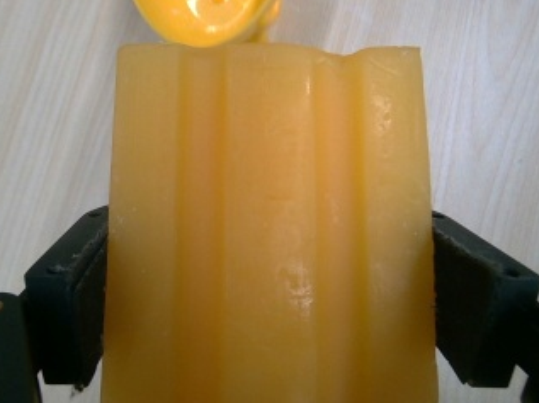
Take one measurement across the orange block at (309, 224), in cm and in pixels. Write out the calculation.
True size ≈ 6.8 cm
Opposite edges: (109, 224), (431, 224)
Size in the image = 431 − 109 = 322 px
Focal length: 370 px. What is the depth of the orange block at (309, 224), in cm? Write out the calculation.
Depth = focal length × true size ÷ size in the image = 370 × 6.8 ÷ 322 = 7.8 cm
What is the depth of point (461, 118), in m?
0.188
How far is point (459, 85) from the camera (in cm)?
19.0
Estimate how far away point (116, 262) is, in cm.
7.7
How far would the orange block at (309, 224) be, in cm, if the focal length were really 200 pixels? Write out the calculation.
Depth = focal length × true size ÷ size in the image = 200 × 6.8 ÷ 322 = 4.2 cm
